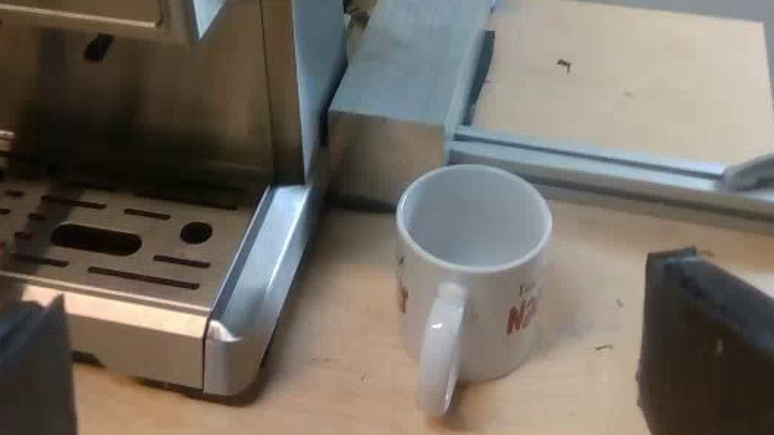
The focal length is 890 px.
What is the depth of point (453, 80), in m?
0.596
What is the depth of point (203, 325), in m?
0.476
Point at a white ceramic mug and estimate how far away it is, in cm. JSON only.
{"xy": [482, 241], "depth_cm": 52.8}
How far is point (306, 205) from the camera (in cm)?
55.9
